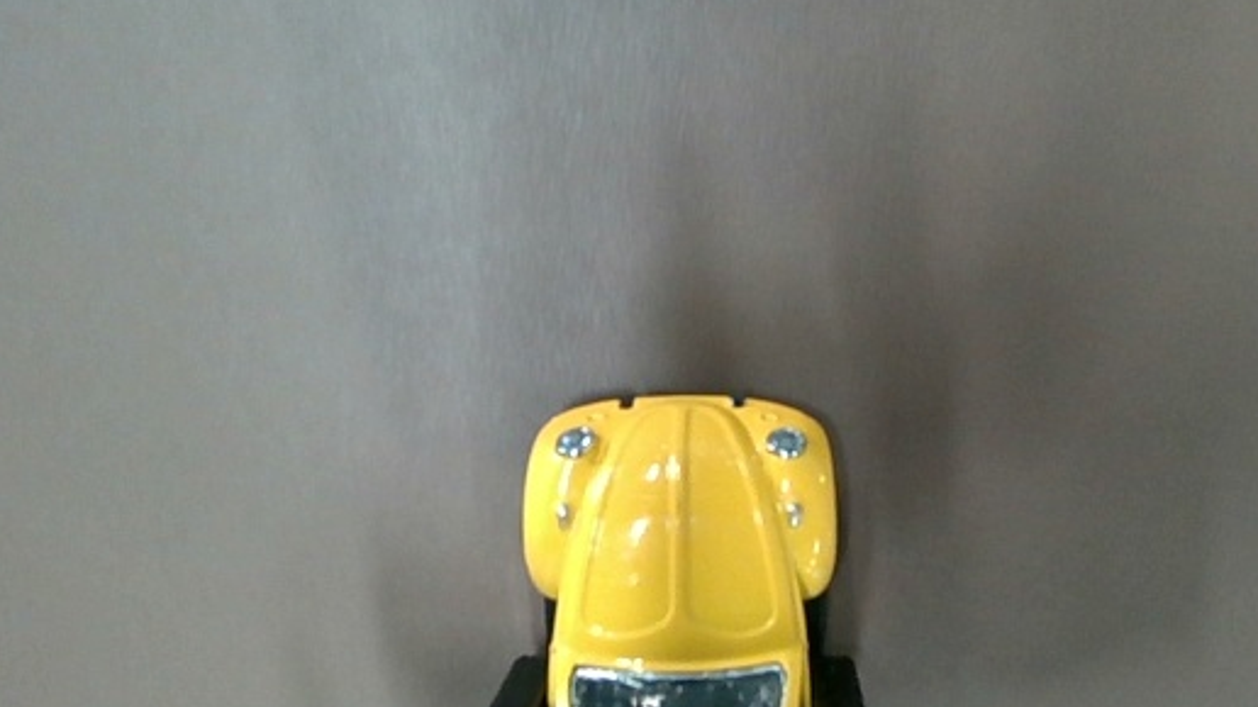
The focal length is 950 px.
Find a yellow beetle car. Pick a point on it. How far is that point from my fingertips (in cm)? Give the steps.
Where the fingertips would meet: pixel (682, 706), depth ≈ 16.4 cm
Yellow beetle car: pixel (676, 510), depth ≈ 13.1 cm
Ahead = object depth − fingertip depth = 13.1 − 16.4 = -3.3 cm
Right of the fingertips ≈ 0.1 cm
Down from the fingertips ≈ -4.0 cm
Straight-line distance = √(ahead² + right² + down²) = √((-3.3)² + 0.1² + (-4.0)²) = 5.2 cm
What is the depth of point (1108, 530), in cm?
15.6
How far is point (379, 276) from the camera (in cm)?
14.8
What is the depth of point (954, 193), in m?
0.147
